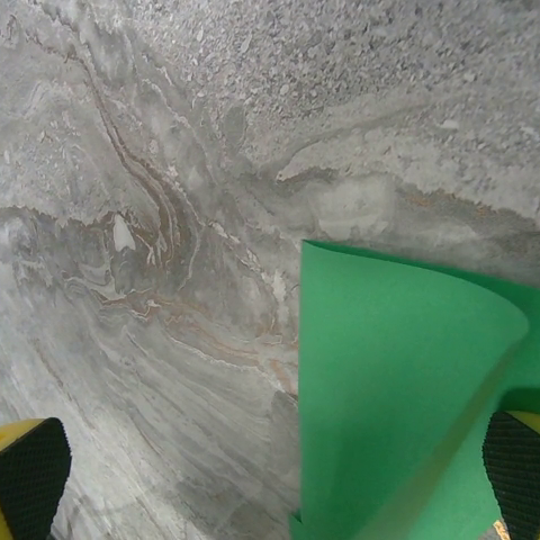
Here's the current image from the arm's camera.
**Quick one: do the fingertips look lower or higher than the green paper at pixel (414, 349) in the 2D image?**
lower

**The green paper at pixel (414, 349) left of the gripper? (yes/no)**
no

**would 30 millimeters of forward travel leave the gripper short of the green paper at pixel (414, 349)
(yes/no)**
no

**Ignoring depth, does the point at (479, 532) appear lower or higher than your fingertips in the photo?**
lower

